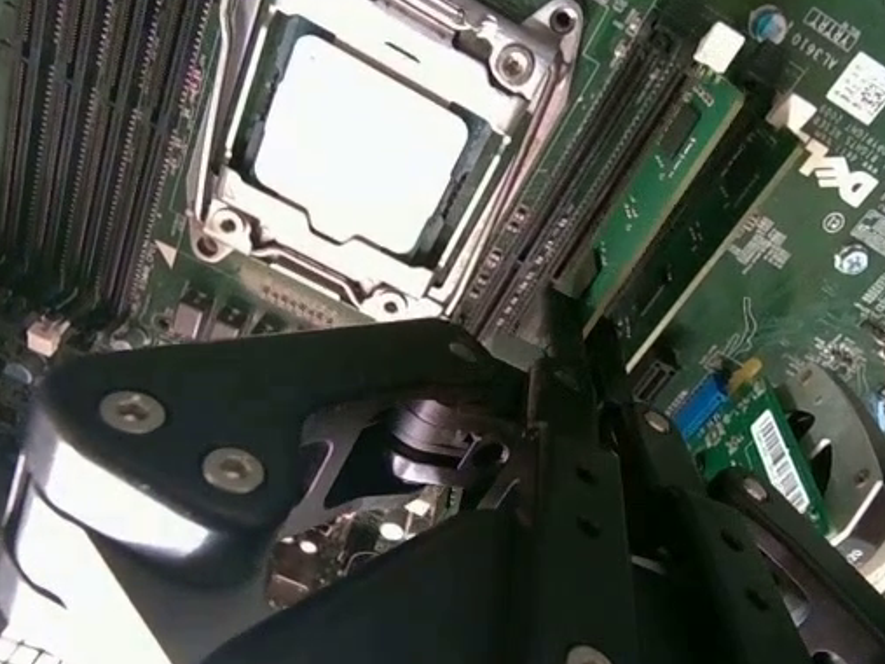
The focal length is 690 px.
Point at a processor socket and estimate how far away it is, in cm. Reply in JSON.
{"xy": [383, 114], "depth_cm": 15.9}
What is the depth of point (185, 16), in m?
0.155
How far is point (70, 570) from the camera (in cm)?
7.3
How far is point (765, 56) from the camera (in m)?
0.153
